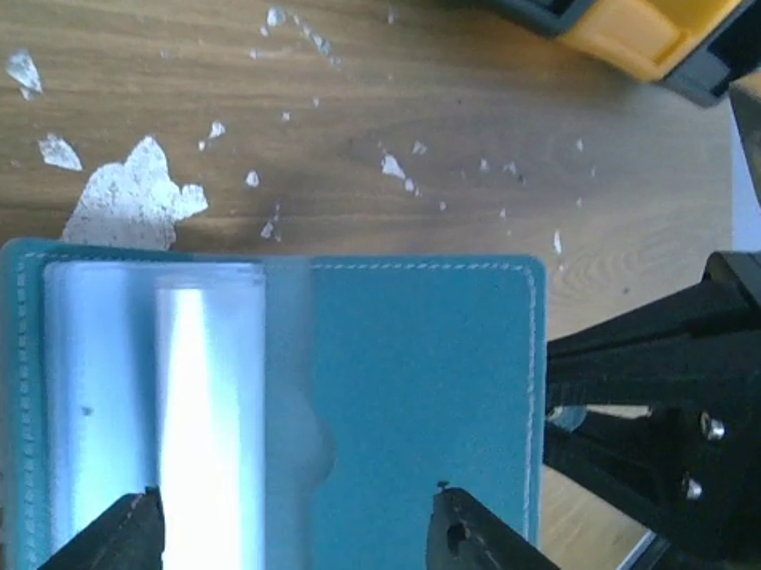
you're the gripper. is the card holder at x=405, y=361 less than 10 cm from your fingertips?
Yes.
